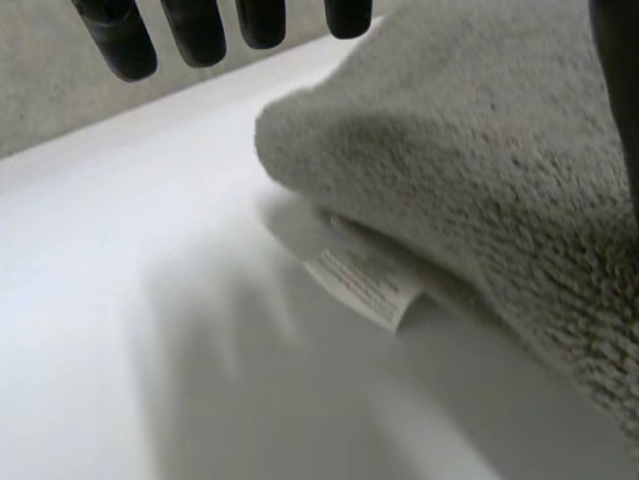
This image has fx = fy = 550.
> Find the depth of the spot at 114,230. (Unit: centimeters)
35.7
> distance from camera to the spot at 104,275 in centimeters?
31.4
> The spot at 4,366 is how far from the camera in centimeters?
26.9
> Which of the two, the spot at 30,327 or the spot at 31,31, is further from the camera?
spot at 31,31
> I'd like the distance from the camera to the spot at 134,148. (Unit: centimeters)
49.8
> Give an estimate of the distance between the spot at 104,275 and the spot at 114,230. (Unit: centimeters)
5.1
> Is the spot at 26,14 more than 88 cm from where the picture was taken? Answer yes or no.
no
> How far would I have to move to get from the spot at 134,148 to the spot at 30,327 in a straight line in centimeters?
24.2
